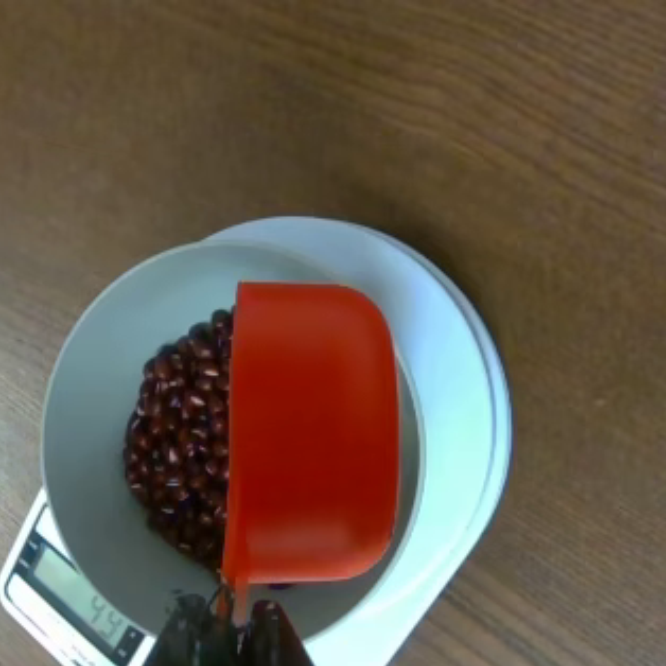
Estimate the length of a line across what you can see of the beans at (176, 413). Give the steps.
Real span ~ 7.2 cm
Endpoints: (173, 545), (179, 337)
Apparent span = sqrt((179 - 173)**2 + (545 - 337)**2) = 208 px
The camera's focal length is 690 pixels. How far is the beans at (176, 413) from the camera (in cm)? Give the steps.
Distance from the camera = focal length * real span / apparent span = 690 * 7.2 / 208 = 23.9 cm
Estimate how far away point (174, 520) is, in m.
0.236
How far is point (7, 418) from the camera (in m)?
0.330
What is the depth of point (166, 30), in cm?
30.6
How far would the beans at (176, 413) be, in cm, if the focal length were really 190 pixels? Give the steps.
Distance from the camera = focal length * real span / apparent span = 190 * 7.2 / 208 = 6.6 cm
